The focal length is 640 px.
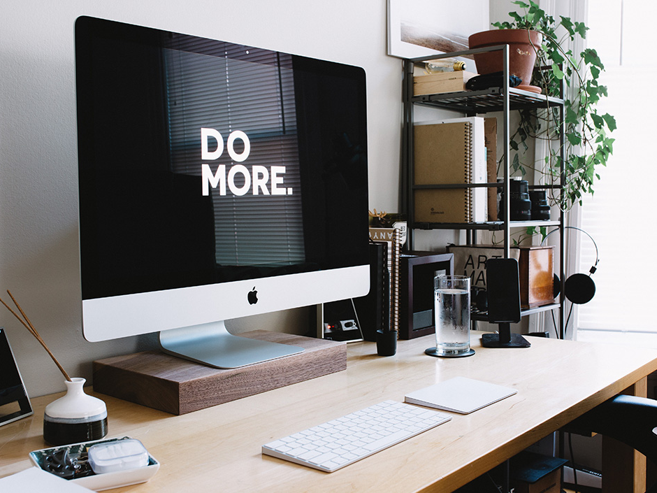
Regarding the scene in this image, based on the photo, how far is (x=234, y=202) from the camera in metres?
1.27

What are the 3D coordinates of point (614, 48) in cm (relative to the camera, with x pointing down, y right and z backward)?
(-78, 112, -249)

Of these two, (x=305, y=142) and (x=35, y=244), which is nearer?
(x=35, y=244)

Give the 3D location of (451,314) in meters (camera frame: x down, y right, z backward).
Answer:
(0.16, 0.30, -1.55)

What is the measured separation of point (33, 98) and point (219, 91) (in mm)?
338

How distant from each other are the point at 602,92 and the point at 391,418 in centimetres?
185

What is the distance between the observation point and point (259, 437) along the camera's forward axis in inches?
38.8

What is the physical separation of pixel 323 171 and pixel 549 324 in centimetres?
153

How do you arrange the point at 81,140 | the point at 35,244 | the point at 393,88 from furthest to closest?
the point at 393,88, the point at 35,244, the point at 81,140

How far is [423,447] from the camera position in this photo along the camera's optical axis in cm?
93

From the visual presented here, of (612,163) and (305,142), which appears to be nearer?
(305,142)

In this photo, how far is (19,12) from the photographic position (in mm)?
1165

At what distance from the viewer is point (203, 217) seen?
47.7 inches

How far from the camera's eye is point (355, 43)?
6.26 ft

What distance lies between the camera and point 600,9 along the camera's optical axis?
98.7 inches

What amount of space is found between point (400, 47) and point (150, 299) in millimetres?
1330

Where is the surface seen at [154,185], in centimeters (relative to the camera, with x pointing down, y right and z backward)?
(-11, -31, -113)

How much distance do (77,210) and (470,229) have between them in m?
1.42

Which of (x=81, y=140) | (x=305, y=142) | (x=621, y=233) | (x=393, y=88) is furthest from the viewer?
(x=621, y=233)

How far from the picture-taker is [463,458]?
89 centimetres

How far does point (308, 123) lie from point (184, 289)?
0.49m

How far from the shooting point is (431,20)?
221 cm
